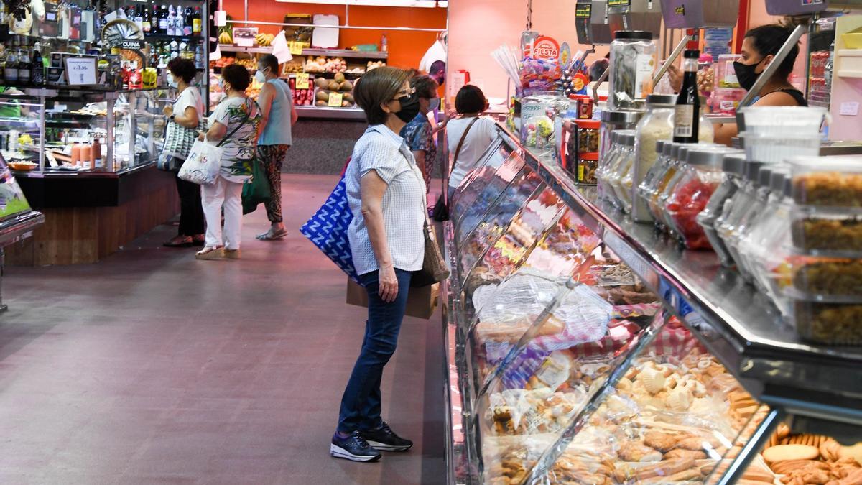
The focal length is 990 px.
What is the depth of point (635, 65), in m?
3.068
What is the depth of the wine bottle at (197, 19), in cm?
1170.3
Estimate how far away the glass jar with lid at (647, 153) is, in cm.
237.7
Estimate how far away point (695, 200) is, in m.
1.906
